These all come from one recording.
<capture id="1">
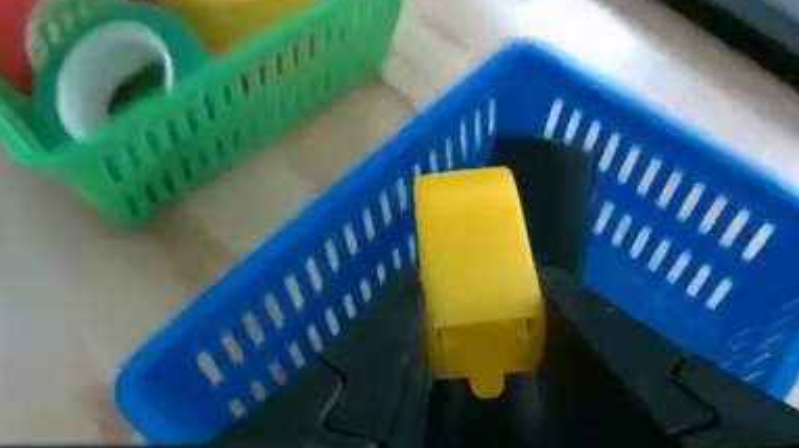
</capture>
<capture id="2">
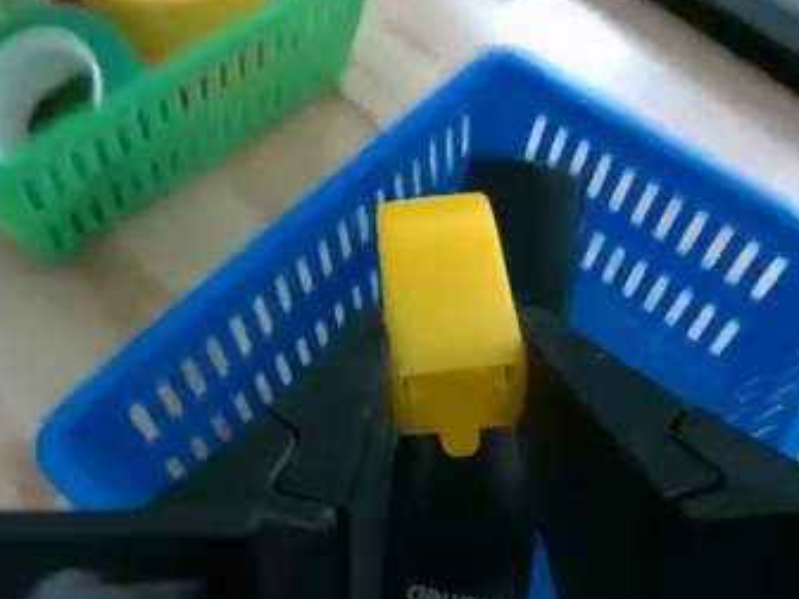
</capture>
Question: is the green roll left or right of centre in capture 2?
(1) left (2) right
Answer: 1

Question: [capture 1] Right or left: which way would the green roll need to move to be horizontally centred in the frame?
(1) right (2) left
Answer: 1

